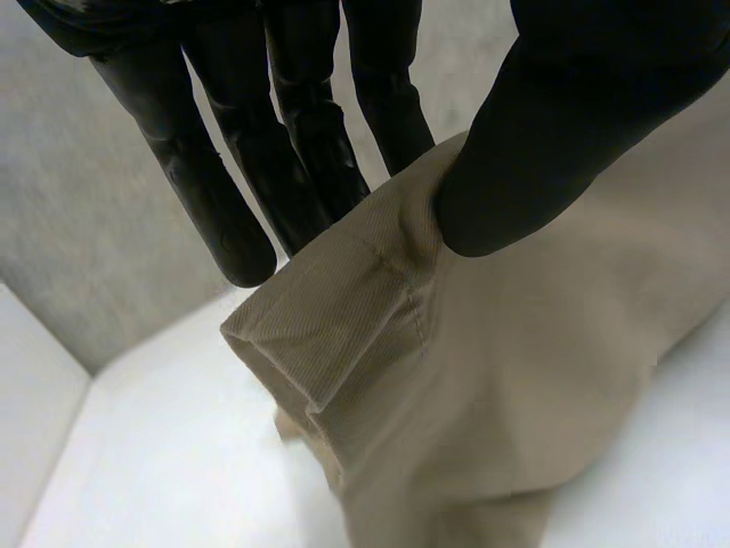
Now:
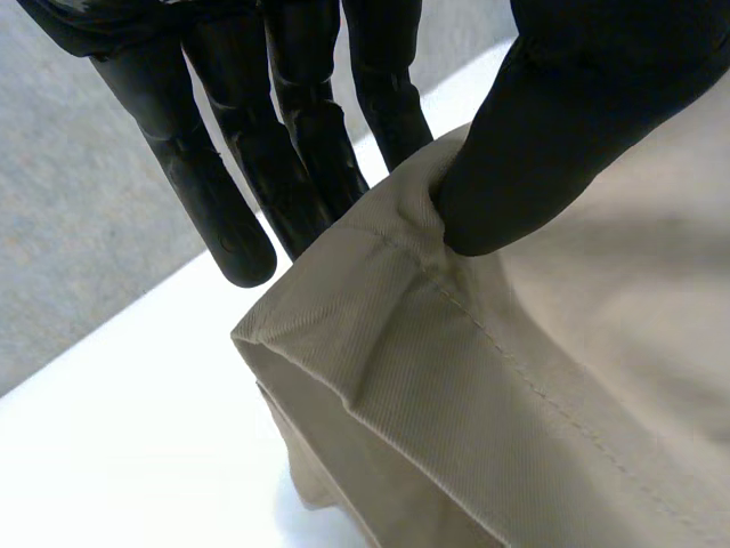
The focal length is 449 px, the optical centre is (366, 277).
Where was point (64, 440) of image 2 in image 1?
[190, 377]
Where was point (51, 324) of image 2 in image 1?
[190, 286]
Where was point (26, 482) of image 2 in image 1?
[160, 405]
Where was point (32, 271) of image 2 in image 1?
[181, 239]
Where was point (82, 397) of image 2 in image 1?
[207, 347]
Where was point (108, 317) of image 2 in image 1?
[234, 287]
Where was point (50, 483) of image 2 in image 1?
[177, 408]
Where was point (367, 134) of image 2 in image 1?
hidden
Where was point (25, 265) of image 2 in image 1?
[177, 234]
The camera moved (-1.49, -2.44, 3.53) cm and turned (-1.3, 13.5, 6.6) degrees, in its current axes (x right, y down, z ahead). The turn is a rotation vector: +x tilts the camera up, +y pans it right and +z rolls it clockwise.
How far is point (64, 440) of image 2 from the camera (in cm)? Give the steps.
In image 1: (190, 377)
Lens distortion: small
With the camera's turn undone = (190, 377) rotated by (1.3, -13.5, -6.6) degrees = (69, 407)
Parallax in y = 407 − 440 = -33 px
Pixels from centre = 407 − 277 = 130 px
Depth = (focal length × move down − pixels from centre × move ahead) ÷ parallax = (449 × (-2.44) − 130 × 3.53) ÷ (-33) = (-1095.56 − 458.9) ÷ (-33) = -1554.46 ÷ (-33) = 47.1 cm
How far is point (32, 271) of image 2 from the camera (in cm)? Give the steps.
In image 1: (181, 239)
Lens distortion: small
With the camera's turn undone = (181, 239) rotated by (1.3, -13.5, -6.6) degrees = (36, 254)
Parallax in y = 254 − 271 = -17 px
Pixels from centre = 254 − 277 = -23 px
Depth = (focal length × move down − pixels from centre × move ahead) ÷ parallax = (449 × (-2.44) − (-23) × 3.53) ÷ (-17) = (-1095.56 − (-81.19)) ÷ (-17) = -1014.37 ÷ (-17) = 59.7 cm
